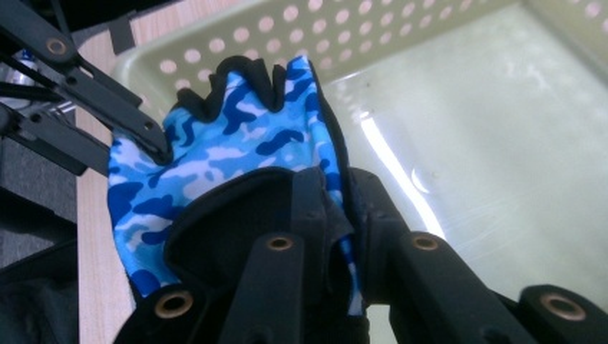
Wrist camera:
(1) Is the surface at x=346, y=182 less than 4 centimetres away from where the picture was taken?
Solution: no
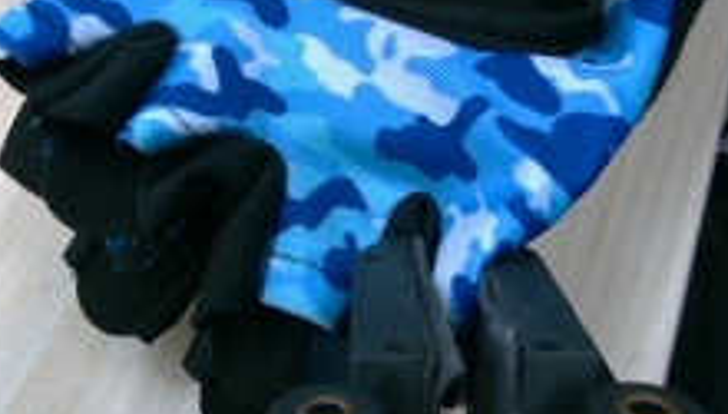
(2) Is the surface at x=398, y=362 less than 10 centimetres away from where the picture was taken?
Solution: yes
